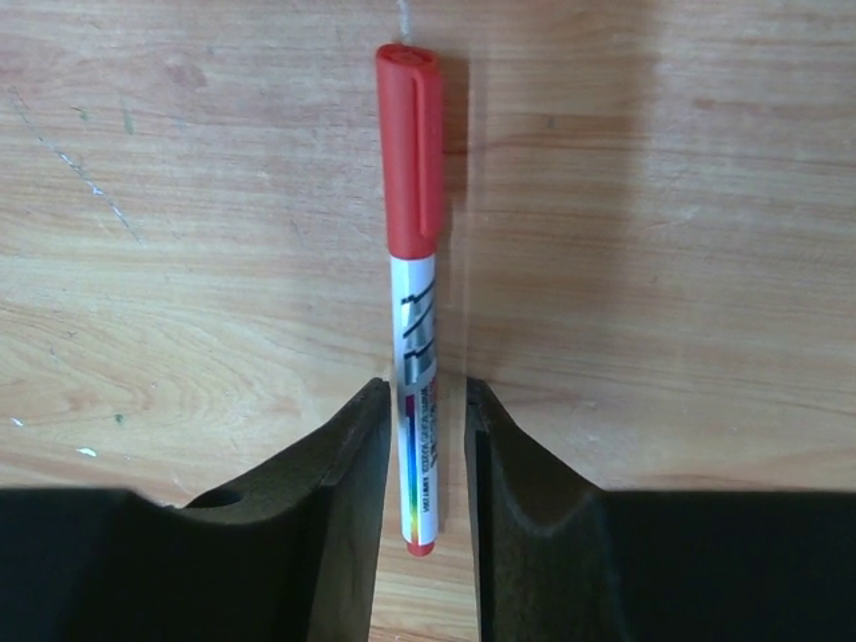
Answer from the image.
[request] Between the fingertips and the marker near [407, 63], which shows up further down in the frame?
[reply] The fingertips.
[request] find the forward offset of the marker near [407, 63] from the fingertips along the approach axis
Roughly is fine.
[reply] 2 cm.
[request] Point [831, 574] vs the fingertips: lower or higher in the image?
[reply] Lower.
